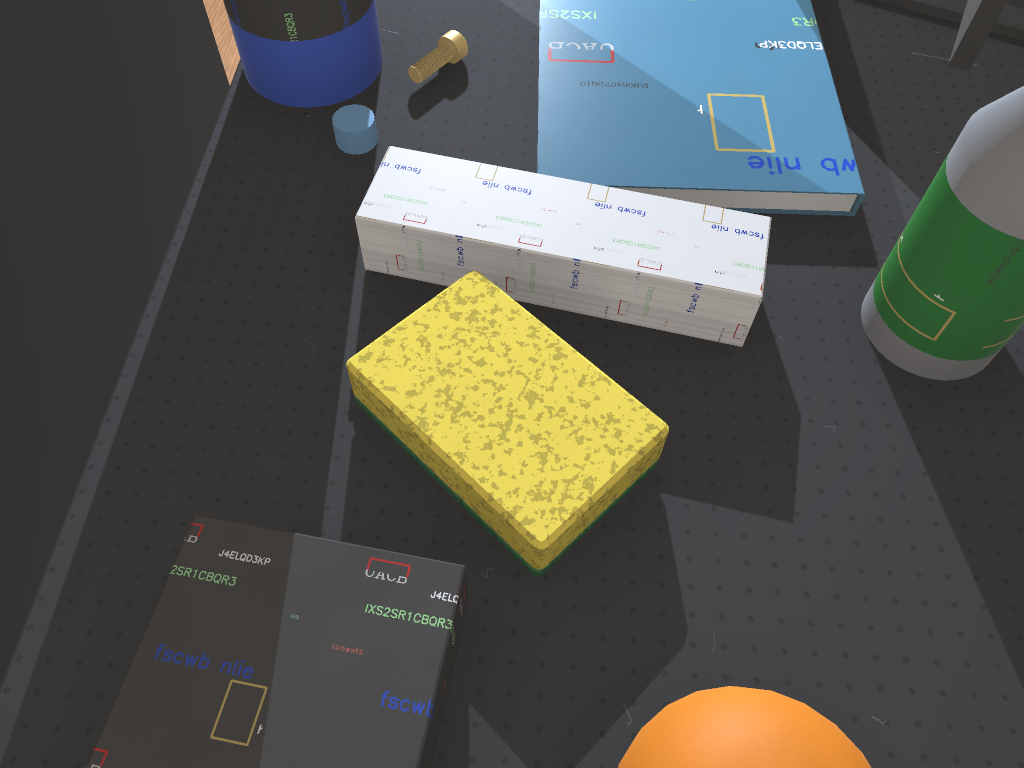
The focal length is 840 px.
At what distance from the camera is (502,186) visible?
1.217 ft

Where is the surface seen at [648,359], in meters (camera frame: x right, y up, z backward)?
(0.059, 0.011, -0.365)

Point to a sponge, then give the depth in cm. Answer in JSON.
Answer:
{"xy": [507, 418], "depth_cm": 31.3}

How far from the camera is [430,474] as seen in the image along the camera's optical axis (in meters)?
0.33

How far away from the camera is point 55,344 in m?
0.64

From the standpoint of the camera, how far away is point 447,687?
0.28 metres

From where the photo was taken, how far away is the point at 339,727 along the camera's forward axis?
246 mm

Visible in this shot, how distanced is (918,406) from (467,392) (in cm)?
19.1

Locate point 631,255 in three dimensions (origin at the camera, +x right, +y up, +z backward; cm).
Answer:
(5.0, 5.3, -35.0)

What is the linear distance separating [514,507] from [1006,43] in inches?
16.61

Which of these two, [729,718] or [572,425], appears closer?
[729,718]

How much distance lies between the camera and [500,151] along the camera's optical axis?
434mm

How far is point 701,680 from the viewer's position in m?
0.29

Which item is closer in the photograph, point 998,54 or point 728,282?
point 728,282

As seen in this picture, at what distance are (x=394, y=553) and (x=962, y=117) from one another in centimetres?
38.7

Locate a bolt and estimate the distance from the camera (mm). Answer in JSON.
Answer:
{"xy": [440, 56], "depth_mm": 458}

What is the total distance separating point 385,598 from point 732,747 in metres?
0.11

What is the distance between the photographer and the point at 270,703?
9.80 inches

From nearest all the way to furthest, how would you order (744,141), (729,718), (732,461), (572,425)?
(729,718)
(572,425)
(732,461)
(744,141)
